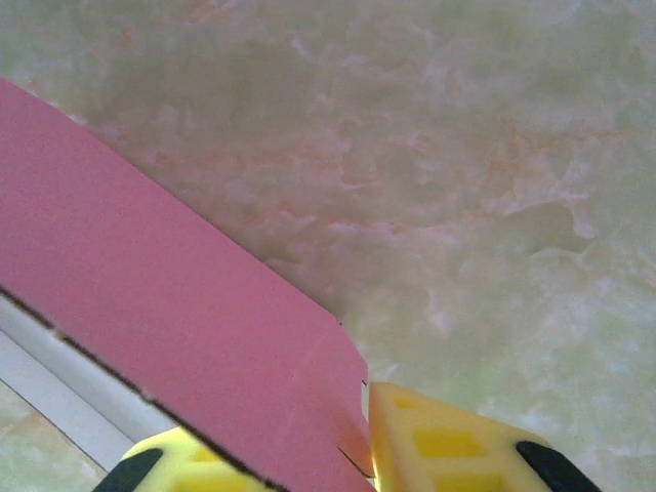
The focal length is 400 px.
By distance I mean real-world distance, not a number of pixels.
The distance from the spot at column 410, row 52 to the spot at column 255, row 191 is 11.9 cm.
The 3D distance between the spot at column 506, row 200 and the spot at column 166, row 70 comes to 21.5 cm.
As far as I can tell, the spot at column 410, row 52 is 22.7 cm from the camera.
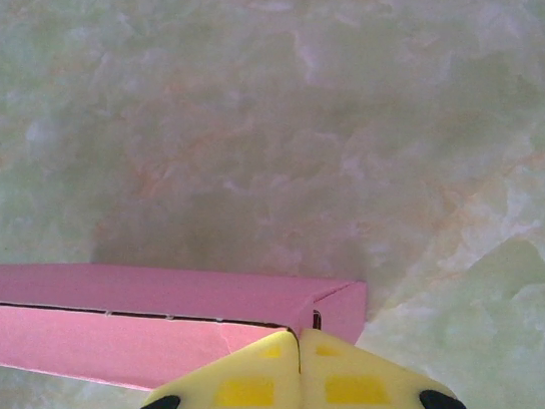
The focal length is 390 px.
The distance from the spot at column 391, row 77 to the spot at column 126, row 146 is 19.5 cm.
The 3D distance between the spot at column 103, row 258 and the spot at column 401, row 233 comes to 20.9 cm.
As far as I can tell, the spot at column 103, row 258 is 28.9 cm from the camera.
